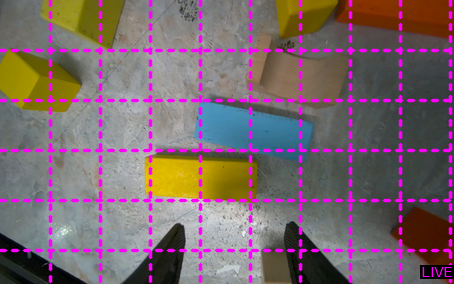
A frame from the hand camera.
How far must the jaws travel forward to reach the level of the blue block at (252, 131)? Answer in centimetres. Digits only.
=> 4.8
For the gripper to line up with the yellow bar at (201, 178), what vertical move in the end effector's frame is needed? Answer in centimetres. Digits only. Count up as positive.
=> 0.6
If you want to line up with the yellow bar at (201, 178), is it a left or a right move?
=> left
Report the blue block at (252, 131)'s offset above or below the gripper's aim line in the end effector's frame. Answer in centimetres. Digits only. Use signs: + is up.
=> 4.0
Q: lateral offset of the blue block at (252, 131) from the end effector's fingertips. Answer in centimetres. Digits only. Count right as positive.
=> 1.7
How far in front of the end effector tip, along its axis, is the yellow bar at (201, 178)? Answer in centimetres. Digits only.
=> 3.9
